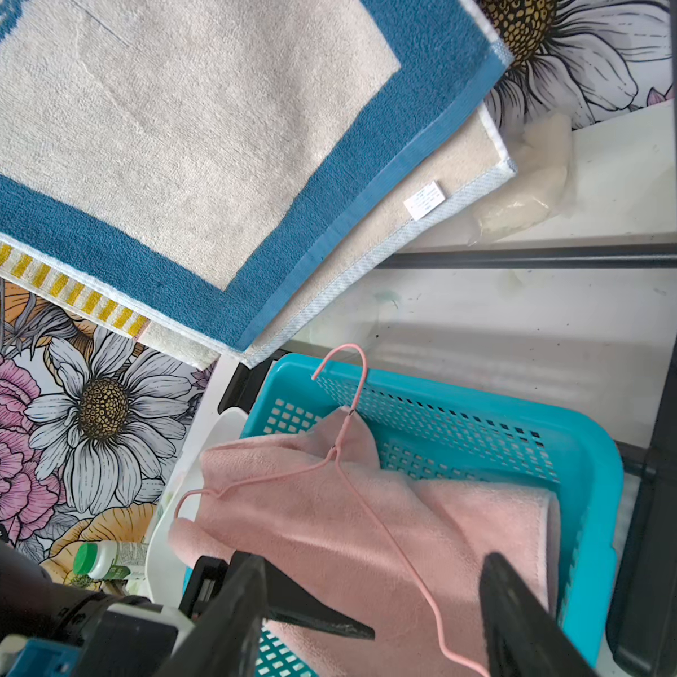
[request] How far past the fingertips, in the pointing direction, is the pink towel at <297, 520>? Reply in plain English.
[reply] The approach depth from the fingertips to the pink towel at <297, 520> is about 192 mm.
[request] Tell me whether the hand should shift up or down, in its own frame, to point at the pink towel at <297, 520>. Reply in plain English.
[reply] In the tool frame, pointing straight at the pink towel at <297, 520> requires the gripper to move down.
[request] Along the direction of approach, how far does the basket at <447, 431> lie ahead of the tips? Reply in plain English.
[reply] The along-axis distance from the fingertips to the basket at <447, 431> works out to 210 mm.
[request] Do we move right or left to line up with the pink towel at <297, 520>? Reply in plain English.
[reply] Compared with the jaws, the pink towel at <297, 520> is off to the left.
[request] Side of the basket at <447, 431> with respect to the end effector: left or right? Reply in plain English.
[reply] Relative to the end effector, the basket at <447, 431> falls on the right.
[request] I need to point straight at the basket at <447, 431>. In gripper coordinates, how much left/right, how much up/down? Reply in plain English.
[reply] The in-plane displacement from the gripper axis to the basket at <447, 431> amounts to 64 mm to the right and 119 mm down.
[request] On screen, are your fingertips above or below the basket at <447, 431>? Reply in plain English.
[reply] In the shot, the fingertips are below the basket at <447, 431>.
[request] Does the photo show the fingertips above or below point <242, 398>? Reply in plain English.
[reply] In the photo, the fingertips are below point <242, 398>.
